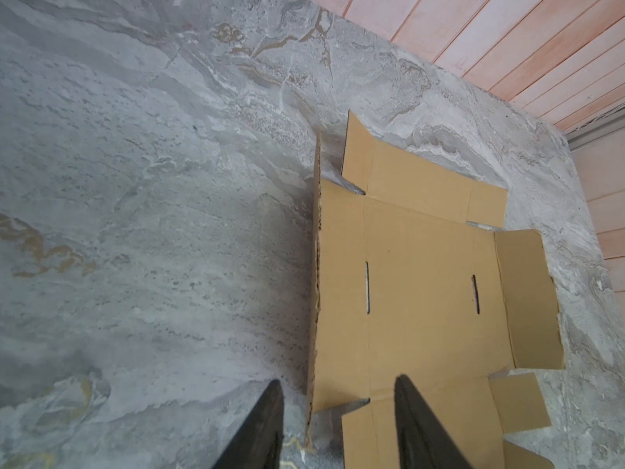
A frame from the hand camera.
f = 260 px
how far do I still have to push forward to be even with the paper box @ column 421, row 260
0.152 metres from the fingertips.
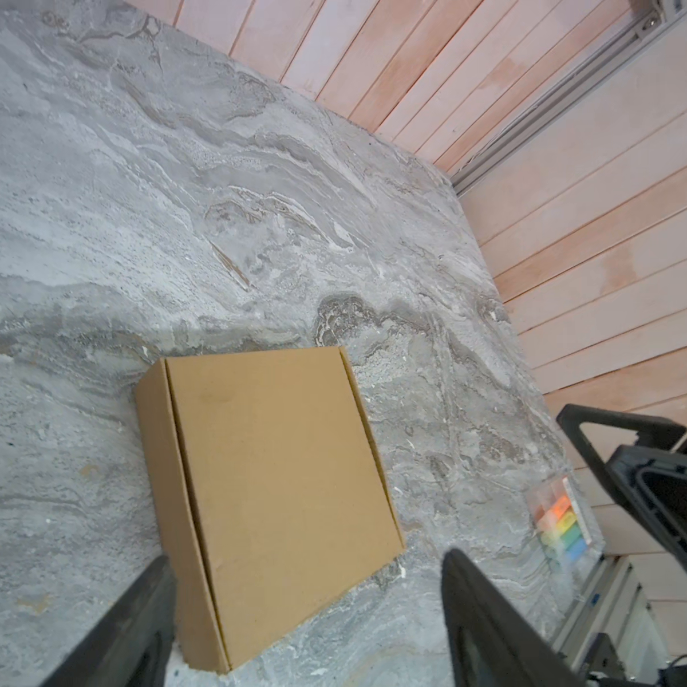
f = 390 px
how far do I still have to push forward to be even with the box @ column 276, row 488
0.101 metres from the fingertips.
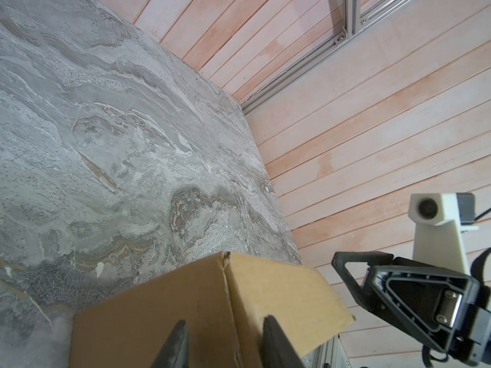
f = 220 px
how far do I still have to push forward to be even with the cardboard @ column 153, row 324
0.016 metres from the fingertips.
